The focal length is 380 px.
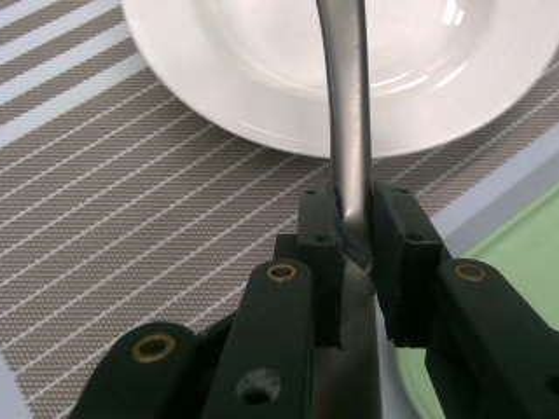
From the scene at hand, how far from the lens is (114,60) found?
212mm

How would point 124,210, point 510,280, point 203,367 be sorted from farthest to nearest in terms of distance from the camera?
point 124,210 > point 510,280 > point 203,367

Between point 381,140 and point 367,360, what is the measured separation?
0.092 m

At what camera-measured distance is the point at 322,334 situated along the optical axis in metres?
0.081

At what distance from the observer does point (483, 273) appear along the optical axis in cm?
7.0

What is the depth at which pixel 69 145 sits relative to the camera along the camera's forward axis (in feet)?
0.655

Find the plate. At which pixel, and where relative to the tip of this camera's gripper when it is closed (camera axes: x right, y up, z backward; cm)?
(241, 70), offset (-3.7, 6.6, -6.6)

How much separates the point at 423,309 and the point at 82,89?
205mm

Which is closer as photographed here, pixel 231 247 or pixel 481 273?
pixel 481 273

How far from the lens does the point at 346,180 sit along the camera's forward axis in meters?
0.097

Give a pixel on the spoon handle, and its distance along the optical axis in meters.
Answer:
(346, 105), 0.102 meters

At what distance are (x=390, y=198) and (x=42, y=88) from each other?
202mm

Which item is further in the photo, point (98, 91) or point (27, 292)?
point (98, 91)

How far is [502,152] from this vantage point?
182 millimetres

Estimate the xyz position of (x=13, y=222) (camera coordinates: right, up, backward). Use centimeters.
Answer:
(-12.5, -0.6, -19.1)

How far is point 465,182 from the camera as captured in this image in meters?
0.179

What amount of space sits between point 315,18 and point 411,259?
172 millimetres

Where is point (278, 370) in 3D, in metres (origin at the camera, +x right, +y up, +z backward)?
(0.000, -0.022, -0.051)

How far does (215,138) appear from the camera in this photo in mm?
195
